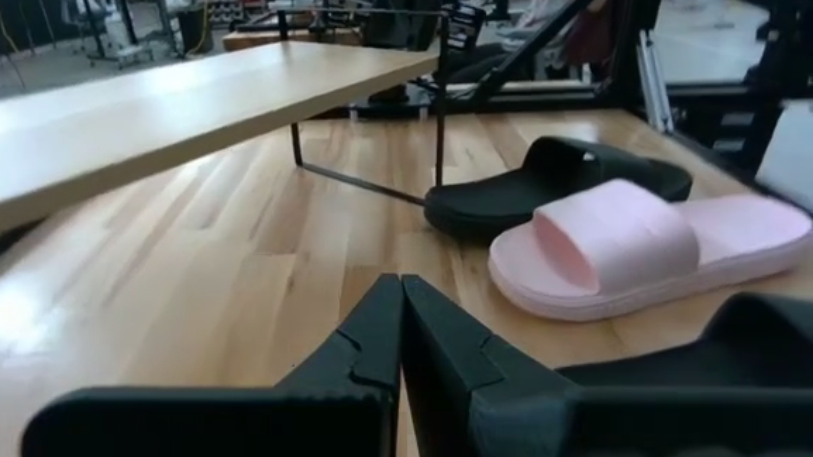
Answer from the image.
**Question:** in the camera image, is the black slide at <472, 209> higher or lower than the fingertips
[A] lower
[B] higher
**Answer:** B

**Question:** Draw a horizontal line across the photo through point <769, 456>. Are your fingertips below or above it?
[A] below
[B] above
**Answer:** B

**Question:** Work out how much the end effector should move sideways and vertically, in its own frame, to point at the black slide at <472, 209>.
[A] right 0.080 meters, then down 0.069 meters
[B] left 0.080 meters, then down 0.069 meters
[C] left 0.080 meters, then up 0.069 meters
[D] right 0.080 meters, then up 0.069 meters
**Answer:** A

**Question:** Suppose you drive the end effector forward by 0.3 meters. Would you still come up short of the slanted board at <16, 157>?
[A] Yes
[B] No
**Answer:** B

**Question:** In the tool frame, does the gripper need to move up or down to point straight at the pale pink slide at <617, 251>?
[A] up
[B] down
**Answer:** B

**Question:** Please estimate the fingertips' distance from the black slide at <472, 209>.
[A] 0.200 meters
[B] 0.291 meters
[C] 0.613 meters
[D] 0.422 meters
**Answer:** B

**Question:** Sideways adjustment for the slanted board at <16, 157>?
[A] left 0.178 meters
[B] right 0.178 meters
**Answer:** A

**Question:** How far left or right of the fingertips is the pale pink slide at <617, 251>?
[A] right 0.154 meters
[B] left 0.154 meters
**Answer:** A

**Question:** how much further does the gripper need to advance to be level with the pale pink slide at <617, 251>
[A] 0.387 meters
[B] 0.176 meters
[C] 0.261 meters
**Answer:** B

